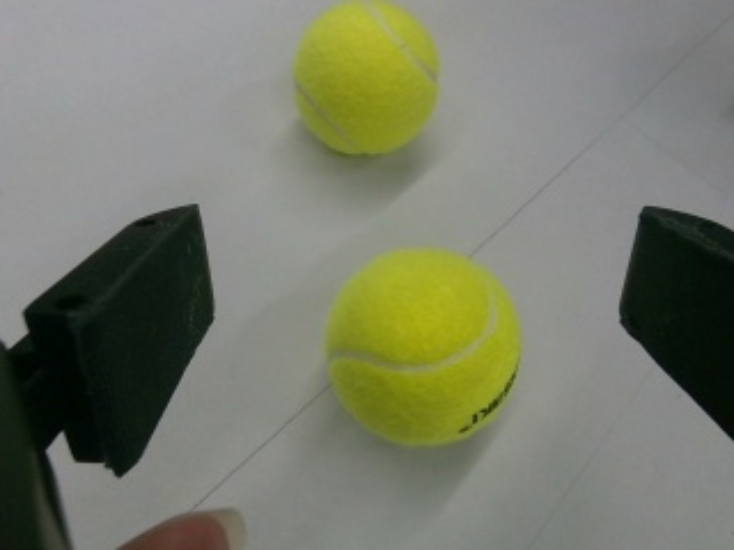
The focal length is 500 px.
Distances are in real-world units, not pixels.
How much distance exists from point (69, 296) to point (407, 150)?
20.7cm

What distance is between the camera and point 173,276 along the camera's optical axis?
0.087m

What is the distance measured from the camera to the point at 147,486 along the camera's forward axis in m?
0.169

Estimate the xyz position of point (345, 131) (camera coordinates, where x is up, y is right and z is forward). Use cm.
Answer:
(6.2, -0.9, 21.5)

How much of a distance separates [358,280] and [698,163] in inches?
9.37

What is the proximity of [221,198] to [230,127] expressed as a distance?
43mm

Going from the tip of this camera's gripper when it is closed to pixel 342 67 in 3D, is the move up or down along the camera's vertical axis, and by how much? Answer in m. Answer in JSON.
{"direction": "up", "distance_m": 0.079}

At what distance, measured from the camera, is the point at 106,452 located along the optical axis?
0.071 m

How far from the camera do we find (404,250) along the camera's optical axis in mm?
164

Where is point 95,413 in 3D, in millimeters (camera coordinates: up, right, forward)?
(-19, -37, 68)

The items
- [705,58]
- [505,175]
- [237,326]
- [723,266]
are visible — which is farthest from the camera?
[705,58]

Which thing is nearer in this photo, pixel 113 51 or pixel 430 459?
pixel 430 459

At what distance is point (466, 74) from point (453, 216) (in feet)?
0.338

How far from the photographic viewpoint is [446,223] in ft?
0.775

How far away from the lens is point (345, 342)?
15.3 centimetres

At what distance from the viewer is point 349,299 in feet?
0.512

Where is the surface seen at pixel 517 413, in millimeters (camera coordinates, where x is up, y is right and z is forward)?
(-56, 60, 197)

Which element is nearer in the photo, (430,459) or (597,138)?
(430,459)

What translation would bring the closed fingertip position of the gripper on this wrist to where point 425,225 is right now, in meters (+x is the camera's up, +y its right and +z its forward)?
(0.019, 0.019, 0.127)

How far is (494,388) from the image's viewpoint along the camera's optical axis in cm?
14.8

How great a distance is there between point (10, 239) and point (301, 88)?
0.134 meters

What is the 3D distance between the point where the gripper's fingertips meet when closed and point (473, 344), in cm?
4.9

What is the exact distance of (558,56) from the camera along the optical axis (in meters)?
0.308

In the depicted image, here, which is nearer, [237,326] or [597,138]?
[237,326]

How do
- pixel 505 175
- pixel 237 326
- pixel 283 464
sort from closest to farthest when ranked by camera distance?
pixel 283 464 → pixel 237 326 → pixel 505 175

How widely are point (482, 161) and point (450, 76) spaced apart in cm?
6.3

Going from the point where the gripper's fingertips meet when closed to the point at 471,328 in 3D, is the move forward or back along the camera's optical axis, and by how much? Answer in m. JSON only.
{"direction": "forward", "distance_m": 0.037}
